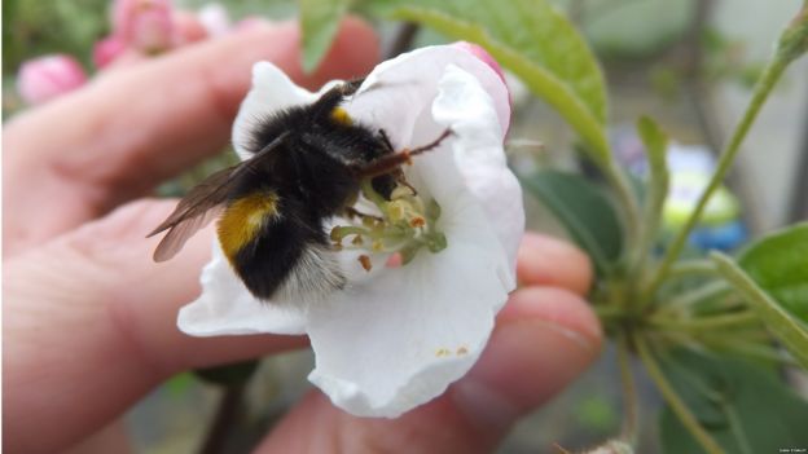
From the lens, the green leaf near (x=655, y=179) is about 15.7 cm away.
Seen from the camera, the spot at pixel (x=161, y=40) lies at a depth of 21.9 cm.
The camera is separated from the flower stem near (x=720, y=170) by 14.4 cm.
